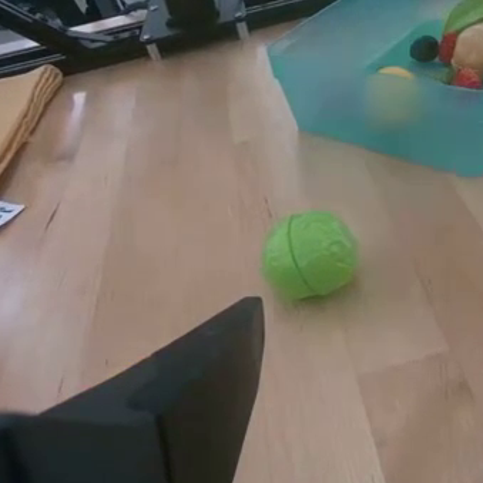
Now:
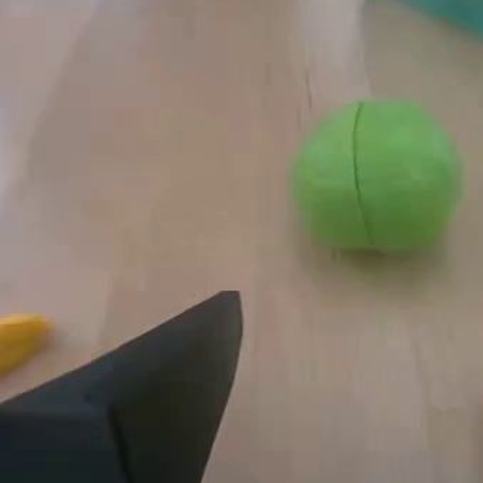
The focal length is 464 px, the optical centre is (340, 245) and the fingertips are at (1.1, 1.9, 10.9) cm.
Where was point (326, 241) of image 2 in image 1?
[285, 295]
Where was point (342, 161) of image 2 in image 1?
[285, 251]
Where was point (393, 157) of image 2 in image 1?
[312, 243]
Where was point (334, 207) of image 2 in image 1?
[284, 276]
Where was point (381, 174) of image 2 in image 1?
[307, 253]
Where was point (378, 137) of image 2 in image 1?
[302, 234]
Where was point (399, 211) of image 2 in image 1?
[323, 271]
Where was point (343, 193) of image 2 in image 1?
[288, 268]
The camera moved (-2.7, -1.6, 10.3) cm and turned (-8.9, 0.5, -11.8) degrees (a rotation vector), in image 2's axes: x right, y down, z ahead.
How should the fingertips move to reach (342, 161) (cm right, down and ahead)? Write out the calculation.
In image 1: (285, 251)
Lens distortion: small
Corrected for the turn = (285, 251) rotated by (8.9, -0.5, 11.8) degrees = (288, 167)
Disparity in x = 288 - 342 = -54 px
Pixels from centre = 288 - 340 = -52 px
Depth = (focal length × move right - pixels from centre × move ahead) / disparity = (464 × (-2.7) - (-52) × 10.3) / (-54) = (-1252.8 - (-535.6)) / (-54) = -717.2 / (-54) = 13.3 cm
Right of the camera = (x - centre x) × depth / focal length = (342 - 340) × 13.3 / 464 = 0.1 cm
Down from the camera = (y - centre y) × depth / focal length = (161 - 245) × 13.3 / 464 = -2.4 cm
Offset = (right, down, depth) - fingertips = (0.1, -2.4, 13.3) - (1.1, 1.9, 10.9) = (-1.0, -4.3, 2.4) cm
If I closed now, would that point be between the fingertips? no
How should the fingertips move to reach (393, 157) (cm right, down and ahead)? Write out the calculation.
In image 1: (312, 243)
Lens distortion: small
Corrected for the turn = (312, 243) rotated by (8.9, -0.5, 11.8) degrees = (316, 165)
Disparity in x = 316 - 393 = -77 px
Pixels from centre = 316 - 340 = -24 px
Depth = (focal length × move right - pixels from centre × move ahead) / disparity = (464 × (-2.7) - (-24) × 10.3) / (-77) = (-1252.8 - (-247.2)) / (-77) = -1005.6 / (-77) = 13.1 cm
Right of the camera = (x - centre x) × depth / focal length = (393 - 340) × 13.1 / 464 = 1.5 cm
Down from the camera = (y - centre y) × depth / focal length = (157 - 245) × 13.1 / 464 = -2.5 cm
Offset = (right, down, depth) - fingertips = (1.5, -2.5, 13.1) - (1.1, 1.9, 10.9) = (0.4, -4.4, 2.2) cm
If I closed now, would that point be between the fingertips? no
